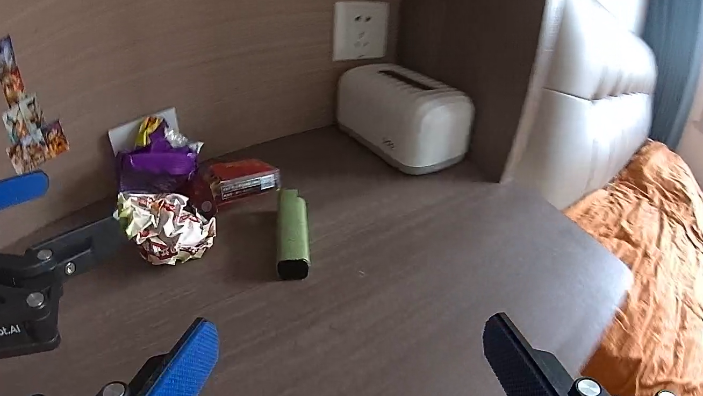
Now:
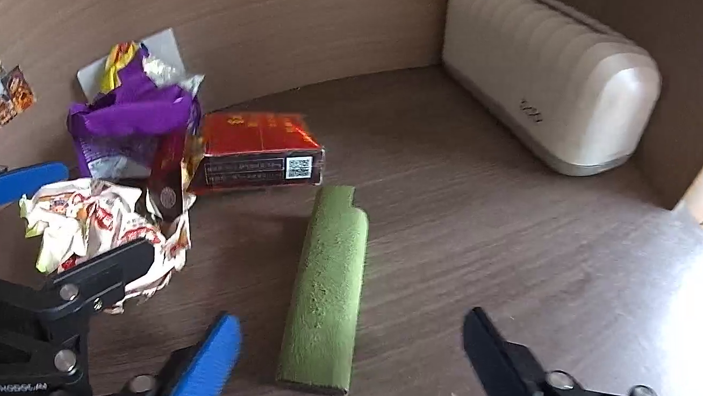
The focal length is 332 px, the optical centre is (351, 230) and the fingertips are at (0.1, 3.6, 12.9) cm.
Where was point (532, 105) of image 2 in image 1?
[388, 139]
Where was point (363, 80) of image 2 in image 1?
[291, 137]
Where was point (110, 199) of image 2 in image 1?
[172, 199]
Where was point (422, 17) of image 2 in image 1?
[323, 95]
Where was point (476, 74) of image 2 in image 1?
[355, 126]
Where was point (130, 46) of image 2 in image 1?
[156, 119]
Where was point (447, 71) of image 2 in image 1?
[339, 127]
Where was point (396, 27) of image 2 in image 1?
[307, 103]
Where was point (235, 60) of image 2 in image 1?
[213, 131]
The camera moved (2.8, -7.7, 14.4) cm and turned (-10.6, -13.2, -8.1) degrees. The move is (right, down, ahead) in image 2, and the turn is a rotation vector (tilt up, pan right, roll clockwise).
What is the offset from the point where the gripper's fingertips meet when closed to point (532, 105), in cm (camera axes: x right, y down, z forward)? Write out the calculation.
Match in image 1: (388, 139)
Lens distortion: too large to triangulate
Estimated depth ≈ 17.9 cm
Right of the camera ≈ 11.6 cm
Down from the camera ≈ -8.0 cm
Offset = (right, down, depth) − fingertips = (11.6, -8.0, 17.9) − (0.1, 3.6, 12.9) = (11.5, -11.6, 5.0) cm
Is that point where the fingertips would close? no
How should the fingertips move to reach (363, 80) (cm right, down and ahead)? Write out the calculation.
Match in image 1: (291, 137)
Lens distortion: too large to triangulate
Estimated depth ≈ 26.3 cm
Right of the camera ≈ 1.0 cm
Down from the camera ≈ -12.8 cm
Offset = (right, down, depth) − fingertips = (1.0, -12.8, 26.3) − (0.1, 3.6, 12.9) = (0.9, -16.4, 13.4) cm
Is that point where the fingertips would close? no
